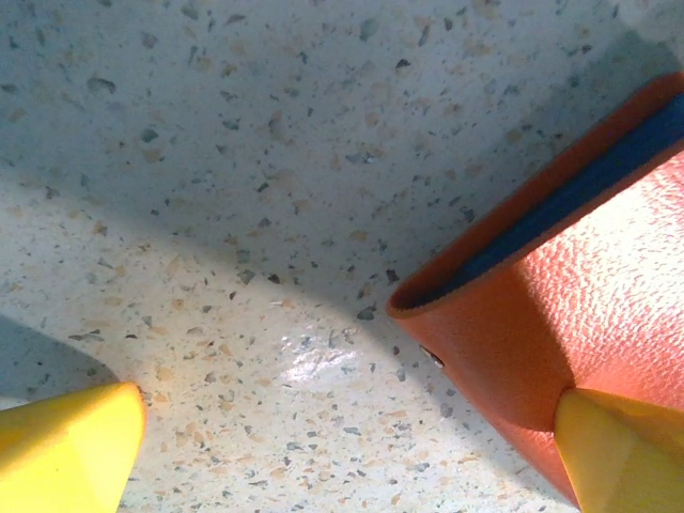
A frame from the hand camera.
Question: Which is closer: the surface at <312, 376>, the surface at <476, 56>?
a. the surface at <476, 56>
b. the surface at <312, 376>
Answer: a. the surface at <476, 56>

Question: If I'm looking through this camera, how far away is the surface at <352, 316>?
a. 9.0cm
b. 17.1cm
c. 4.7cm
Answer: a. 9.0cm

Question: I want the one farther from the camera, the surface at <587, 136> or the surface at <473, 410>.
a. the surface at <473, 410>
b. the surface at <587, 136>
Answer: a. the surface at <473, 410>

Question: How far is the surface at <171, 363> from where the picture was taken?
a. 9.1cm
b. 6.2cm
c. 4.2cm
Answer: a. 9.1cm

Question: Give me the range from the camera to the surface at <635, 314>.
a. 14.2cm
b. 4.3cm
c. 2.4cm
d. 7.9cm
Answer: d. 7.9cm

